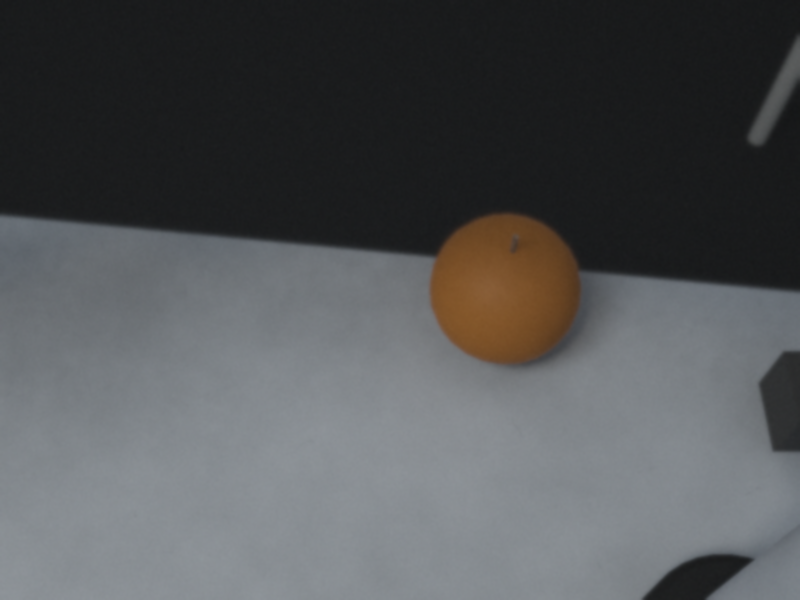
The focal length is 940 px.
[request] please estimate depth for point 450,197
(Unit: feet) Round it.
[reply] approx. 5 ft
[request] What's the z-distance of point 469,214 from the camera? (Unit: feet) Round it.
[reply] approx. 5 ft
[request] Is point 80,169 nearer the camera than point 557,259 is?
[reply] nope
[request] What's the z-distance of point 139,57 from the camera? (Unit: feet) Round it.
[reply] approx. 5 ft
